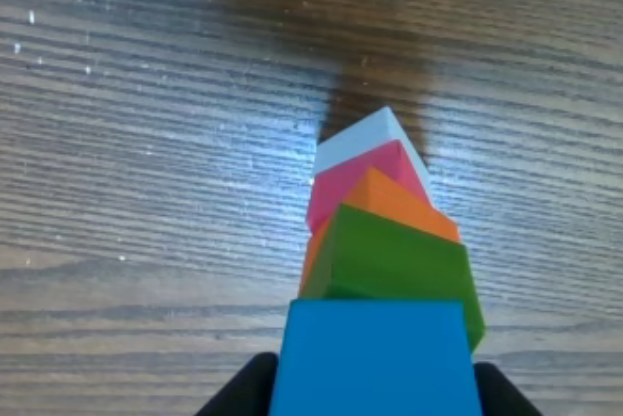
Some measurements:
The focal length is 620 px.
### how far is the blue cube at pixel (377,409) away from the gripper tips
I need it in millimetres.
16

